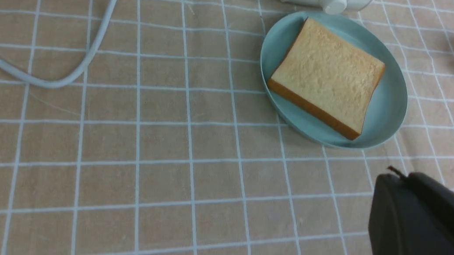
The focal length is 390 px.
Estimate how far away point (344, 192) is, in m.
0.42
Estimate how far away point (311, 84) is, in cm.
41.2
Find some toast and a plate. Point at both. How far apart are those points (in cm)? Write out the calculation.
Toast: at (327, 75), depth ≈ 42.4 cm
Plate: at (386, 113), depth ≈ 45.3 cm
Gap in the image plane ≈ 8.4 cm
Depth gap = 45.3 − 42.4 = 2.9 cm
Distance = √(gap in the image plane² + depth gap²) = √(8.4² + 2.9²) = 8.9 cm
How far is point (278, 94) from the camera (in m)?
0.42
